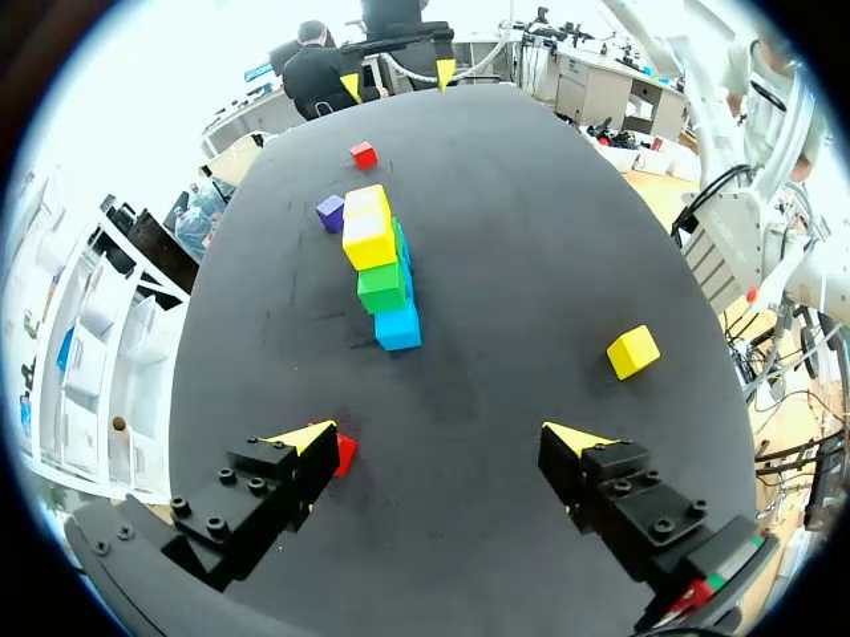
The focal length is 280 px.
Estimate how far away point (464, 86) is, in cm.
52.6
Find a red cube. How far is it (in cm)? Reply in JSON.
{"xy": [364, 155], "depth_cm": 34.8}
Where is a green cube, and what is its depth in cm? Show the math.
Pixel: (381, 291)
Edges: (359, 294), (404, 283)
Apparent size = √((404 - 359)² + (294 - 283)²) = 46 px
Physical size ≈ 3.2 cm
Depth = focal length × physical size / apparent size = 280 × 3.2 / 46 = 19.5 cm
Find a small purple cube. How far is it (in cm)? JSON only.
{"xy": [328, 211], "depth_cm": 28.1}
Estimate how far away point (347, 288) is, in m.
0.27
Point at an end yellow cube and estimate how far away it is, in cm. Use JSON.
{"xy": [364, 199], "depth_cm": 18.8}
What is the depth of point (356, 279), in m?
0.27
